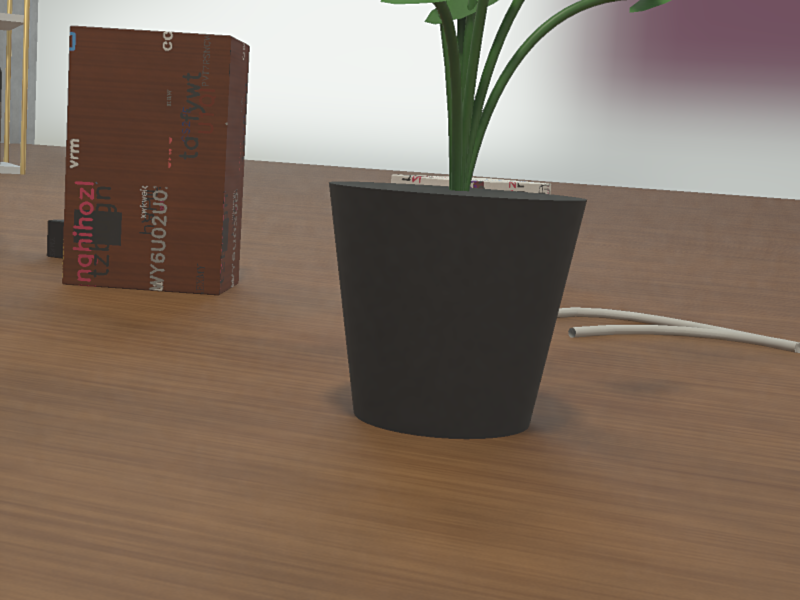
Which object, point column 406, row 263 or the box near column 154, row 160, has more distance to the camera?
The box near column 154, row 160.

depth check: point column 567, row 305 vs point column 411, row 371, which is farther
Point column 567, row 305.

dist point column 411, row 371 to the box near column 154, row 160, in millimeters?
380 millimetres.

